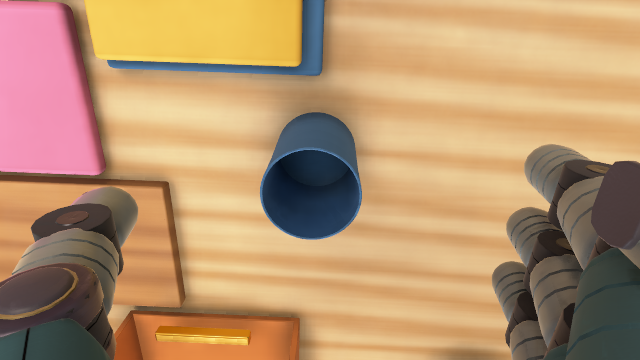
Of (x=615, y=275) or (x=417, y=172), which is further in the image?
(x=417, y=172)

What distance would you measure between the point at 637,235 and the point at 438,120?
0.34 metres

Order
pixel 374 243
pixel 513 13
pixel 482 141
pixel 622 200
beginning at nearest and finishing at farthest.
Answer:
pixel 622 200, pixel 513 13, pixel 482 141, pixel 374 243

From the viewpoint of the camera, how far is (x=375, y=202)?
43.4 cm

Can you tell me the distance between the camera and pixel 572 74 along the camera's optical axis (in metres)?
0.37

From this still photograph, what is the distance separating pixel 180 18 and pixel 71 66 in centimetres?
13.3

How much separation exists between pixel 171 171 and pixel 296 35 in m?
0.22

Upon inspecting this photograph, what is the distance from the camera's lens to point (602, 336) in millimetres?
69

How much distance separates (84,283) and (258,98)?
0.969 ft

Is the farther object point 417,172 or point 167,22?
point 417,172

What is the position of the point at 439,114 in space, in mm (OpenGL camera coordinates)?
(131, 72, -390)

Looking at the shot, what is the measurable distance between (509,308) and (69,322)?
0.20 meters

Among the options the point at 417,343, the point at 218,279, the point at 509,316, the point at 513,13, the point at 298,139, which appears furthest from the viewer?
the point at 417,343

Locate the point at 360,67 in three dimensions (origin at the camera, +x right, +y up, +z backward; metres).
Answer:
(0.042, 0.118, -0.373)

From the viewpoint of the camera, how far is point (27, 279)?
11.6 cm

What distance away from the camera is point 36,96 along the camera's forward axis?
1.221ft

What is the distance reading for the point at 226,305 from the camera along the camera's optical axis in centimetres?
50.4

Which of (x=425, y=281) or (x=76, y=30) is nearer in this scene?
(x=76, y=30)

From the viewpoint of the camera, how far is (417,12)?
13.82 inches

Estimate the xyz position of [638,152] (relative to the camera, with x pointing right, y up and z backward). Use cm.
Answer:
(35.7, 3.1, -40.0)

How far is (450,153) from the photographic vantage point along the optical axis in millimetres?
407

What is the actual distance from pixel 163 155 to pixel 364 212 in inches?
9.80

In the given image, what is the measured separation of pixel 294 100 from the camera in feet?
1.27
